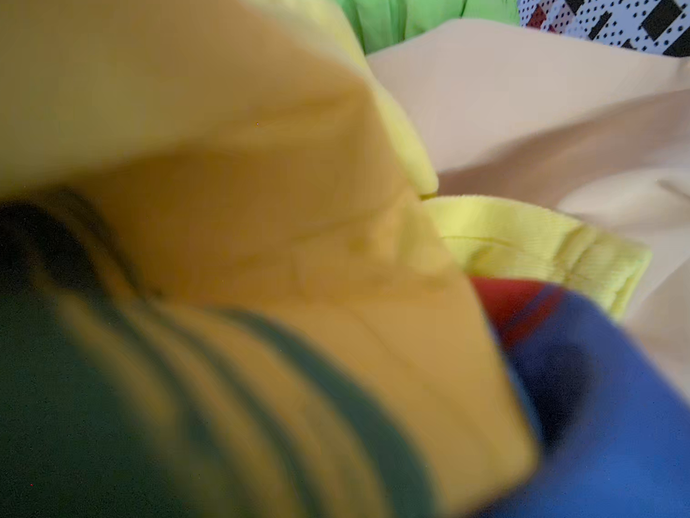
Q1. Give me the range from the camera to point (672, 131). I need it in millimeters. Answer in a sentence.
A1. The camera sees point (672, 131) at a depth of 119 millimeters.

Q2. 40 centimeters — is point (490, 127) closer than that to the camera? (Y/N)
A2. Y.

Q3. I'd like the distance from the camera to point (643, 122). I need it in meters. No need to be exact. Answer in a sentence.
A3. Seen from the camera, point (643, 122) lies at a depth of 0.13 meters.

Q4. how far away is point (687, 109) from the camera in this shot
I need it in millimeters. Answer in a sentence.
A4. In this image, the depth of point (687, 109) is roughly 126 millimeters.

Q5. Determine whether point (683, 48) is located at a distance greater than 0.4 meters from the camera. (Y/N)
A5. N.

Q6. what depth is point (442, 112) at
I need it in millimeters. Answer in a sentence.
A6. In camera coordinates, point (442, 112) has a depth of 159 millimeters.

